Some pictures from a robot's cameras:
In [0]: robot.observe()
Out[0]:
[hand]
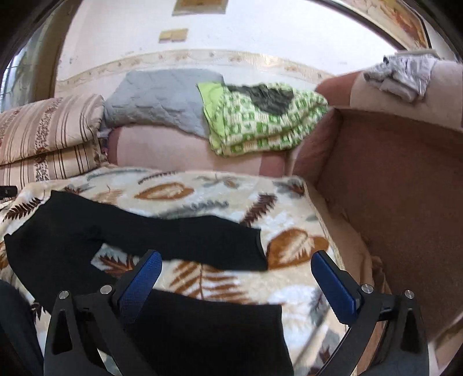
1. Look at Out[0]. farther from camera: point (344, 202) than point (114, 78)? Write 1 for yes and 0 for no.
0
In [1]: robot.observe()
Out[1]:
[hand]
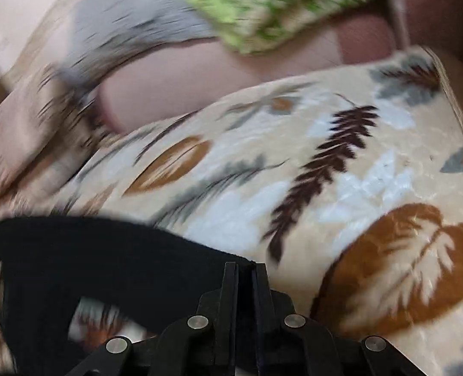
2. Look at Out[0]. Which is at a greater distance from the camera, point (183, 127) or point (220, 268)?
Point (183, 127).
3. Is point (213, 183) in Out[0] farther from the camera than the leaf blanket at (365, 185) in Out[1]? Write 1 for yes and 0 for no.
1
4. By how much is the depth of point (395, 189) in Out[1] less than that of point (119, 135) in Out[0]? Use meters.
0.418 m.
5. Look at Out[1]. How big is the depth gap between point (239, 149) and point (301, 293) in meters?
0.169 m.
